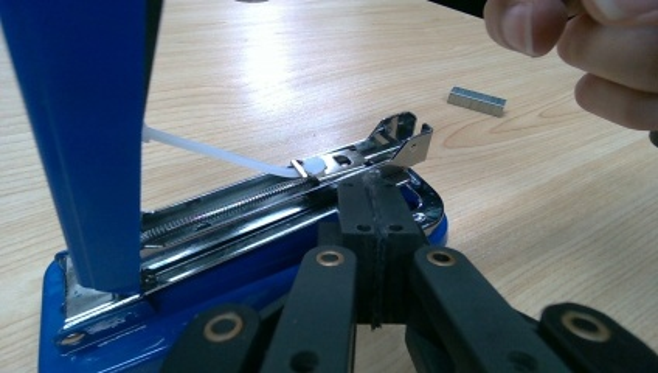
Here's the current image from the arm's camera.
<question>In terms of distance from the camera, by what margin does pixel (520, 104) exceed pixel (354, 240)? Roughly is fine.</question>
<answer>0.16m</answer>
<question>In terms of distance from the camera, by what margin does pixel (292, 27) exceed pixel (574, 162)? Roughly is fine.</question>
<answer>0.17m</answer>
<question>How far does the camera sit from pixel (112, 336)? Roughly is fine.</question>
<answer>0.09m</answer>
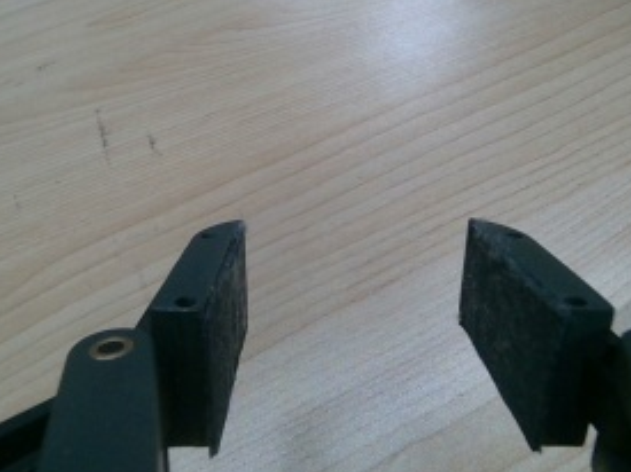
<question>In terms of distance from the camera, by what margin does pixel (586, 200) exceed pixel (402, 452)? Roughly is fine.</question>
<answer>0.04m</answer>
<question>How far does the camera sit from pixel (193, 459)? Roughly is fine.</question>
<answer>0.15m</answer>
